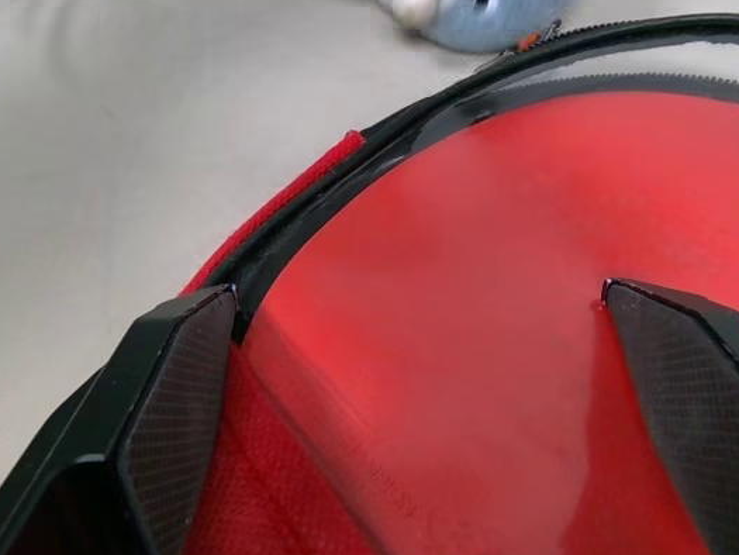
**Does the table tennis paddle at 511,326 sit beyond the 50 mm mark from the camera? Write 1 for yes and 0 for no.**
1

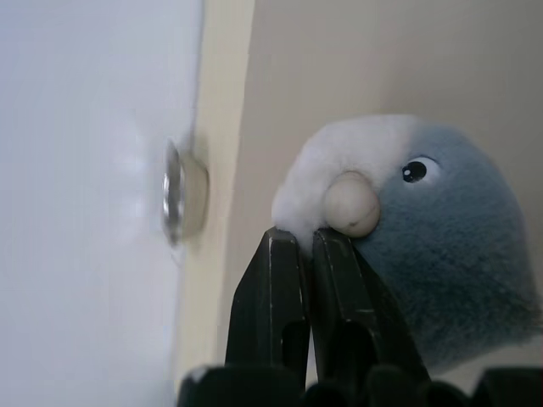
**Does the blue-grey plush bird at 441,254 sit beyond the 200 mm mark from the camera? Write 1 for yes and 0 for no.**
0

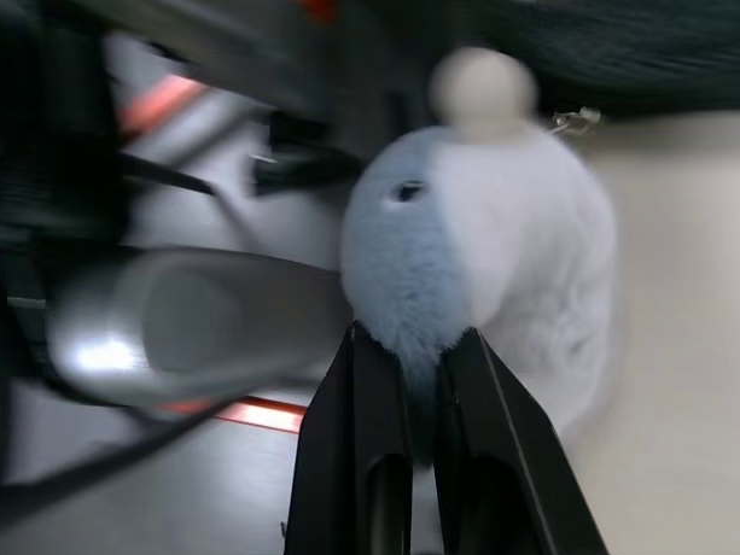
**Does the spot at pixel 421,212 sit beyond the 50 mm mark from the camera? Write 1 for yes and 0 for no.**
1

